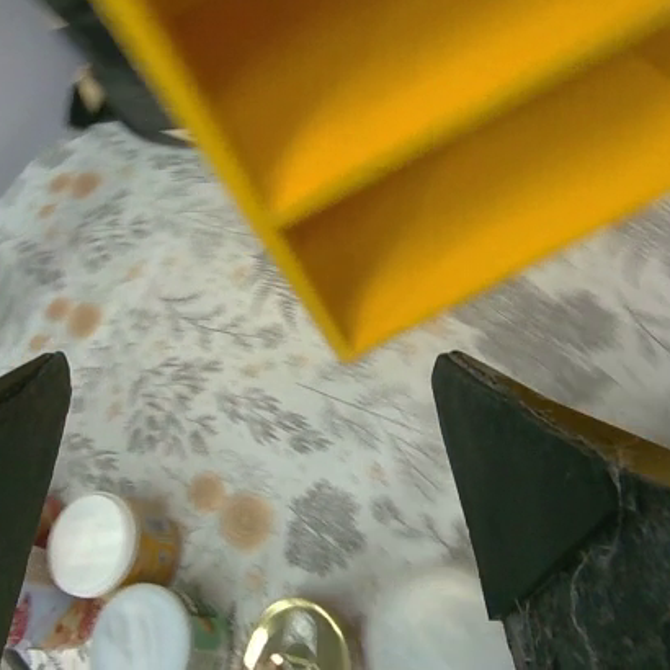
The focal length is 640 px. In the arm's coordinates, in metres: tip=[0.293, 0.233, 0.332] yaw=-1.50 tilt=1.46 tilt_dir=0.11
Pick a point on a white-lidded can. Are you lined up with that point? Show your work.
White-lidded can: pixel (154, 628)
Where the gripper would land if it went straight down: (448, 573)
Gap right in the image ≈ -0.168 m
Gap up in the image ≈ -0.031 m
Image right, in the arm's axes = (cos(yaw), sin(yaw)) = (cos(-1.50), sin(-1.50)) = (0.071, -0.997)
Image up, in the arm's axes = (-sin(yaw), cos(yaw)) = (0.997, 0.071)
Move = gap right × image right + gap up × image up = -0.168 × (0.071, -0.997) + (-0.031) × (0.997, 0.071) = (-0.043, 0.165) m
Target = tip + move = (0.293, 0.233) + (-0.043, 0.165) = (0.250, 0.398) m
Distance to move = √((-0.043)² + 0.165²) = 0.171 m
Lined up (within 0.02 m)? 0.171 ≥ 0.02, so no
